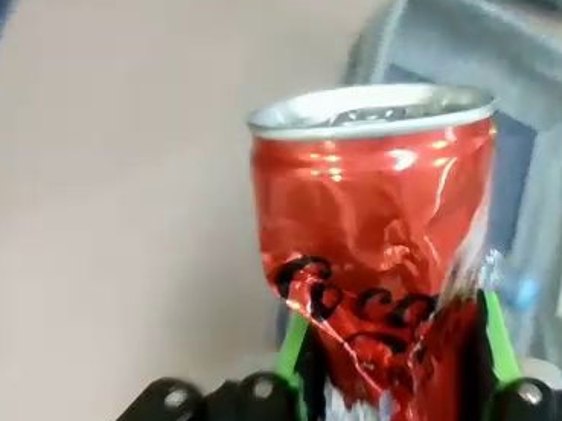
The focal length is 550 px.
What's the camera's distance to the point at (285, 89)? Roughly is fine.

around 463 millimetres

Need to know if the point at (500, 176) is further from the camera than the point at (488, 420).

yes

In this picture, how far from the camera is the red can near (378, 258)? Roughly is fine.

around 108 millimetres

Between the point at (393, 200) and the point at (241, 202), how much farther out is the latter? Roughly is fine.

around 348 millimetres

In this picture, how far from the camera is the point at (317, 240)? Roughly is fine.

around 111 millimetres

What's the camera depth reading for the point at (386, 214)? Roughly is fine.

around 104 millimetres

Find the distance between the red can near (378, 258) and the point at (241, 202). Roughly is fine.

around 347 millimetres

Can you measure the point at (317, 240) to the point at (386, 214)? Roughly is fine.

around 15 millimetres

